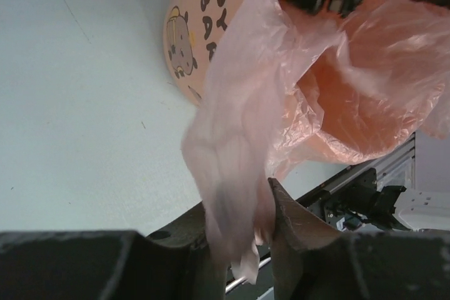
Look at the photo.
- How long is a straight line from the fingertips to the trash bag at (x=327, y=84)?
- Something like 132 millimeters.
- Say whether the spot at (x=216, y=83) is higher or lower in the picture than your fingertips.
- In the picture, the spot at (x=216, y=83) appears higher than the fingertips.
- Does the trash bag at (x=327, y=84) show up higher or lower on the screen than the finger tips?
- The trash bag at (x=327, y=84) is higher in the shot.
